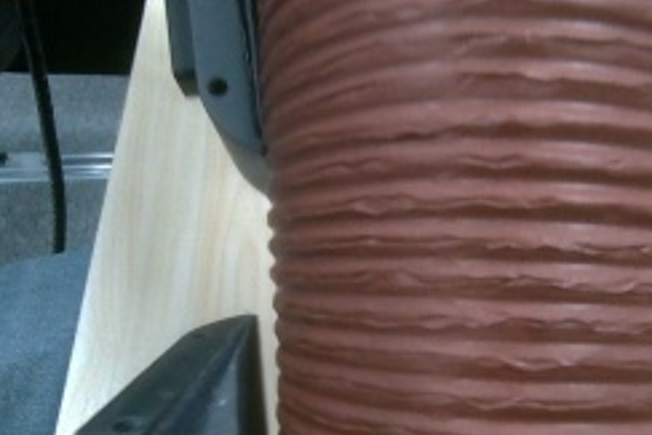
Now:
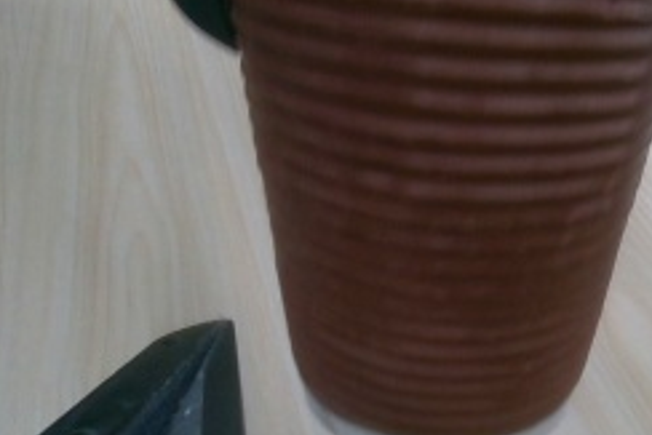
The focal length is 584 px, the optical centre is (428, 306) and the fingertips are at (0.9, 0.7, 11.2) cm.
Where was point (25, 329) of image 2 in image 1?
[148, 321]
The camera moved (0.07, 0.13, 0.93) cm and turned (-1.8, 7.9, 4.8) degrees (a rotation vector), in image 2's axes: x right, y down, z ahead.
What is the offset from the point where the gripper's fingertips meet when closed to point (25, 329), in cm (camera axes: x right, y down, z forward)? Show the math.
Match in image 1: (148, 321)
Lens distortion: small, but the parallax is too slight for a reliable depth
Estimated depth ~ 20.2 cm
Right of the camera ~ -14.1 cm
Down from the camera ~ 0.8 cm
From the fingertips = (right, down, depth) - fingertips = (-14.1, 0.8, 20.2) - (0.9, 0.7, 11.2) = (-15.0, 0.1, 9.0) cm
Is that point where the fingertips would close? no
